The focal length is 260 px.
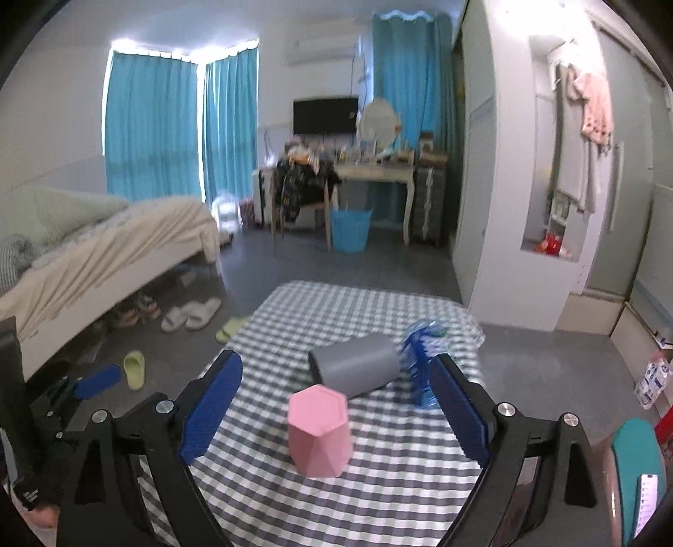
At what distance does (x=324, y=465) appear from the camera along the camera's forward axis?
194mm

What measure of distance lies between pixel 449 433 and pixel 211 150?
404.2 centimetres

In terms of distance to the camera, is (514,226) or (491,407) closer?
(491,407)

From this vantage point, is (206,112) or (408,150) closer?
(408,150)

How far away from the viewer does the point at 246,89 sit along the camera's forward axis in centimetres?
257.6

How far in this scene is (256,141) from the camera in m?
2.81

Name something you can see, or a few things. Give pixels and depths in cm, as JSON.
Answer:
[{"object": "blue plastic packet", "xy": [421, 357], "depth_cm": 29.3}, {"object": "grey cup", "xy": [358, 368], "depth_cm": 28.4}, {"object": "pink faceted cup", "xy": [320, 434], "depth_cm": 17.2}, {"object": "checked tablecloth", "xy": [400, 442], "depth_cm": 24.6}]

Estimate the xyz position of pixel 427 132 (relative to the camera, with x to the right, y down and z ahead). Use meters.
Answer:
(0.912, -1.504, 2.170)

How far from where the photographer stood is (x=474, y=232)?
4.257 ft

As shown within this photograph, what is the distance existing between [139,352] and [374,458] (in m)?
1.25

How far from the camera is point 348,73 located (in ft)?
6.92

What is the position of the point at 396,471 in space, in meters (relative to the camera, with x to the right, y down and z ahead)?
(0.062, 0.196, 0.213)

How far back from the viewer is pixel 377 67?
6.569 feet

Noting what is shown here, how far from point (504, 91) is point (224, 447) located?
55.82 inches

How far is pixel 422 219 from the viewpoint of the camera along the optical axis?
2.21 m

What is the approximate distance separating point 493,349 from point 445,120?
86.38 inches

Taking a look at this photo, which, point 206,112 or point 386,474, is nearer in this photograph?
point 386,474

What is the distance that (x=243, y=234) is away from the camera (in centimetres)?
266.9
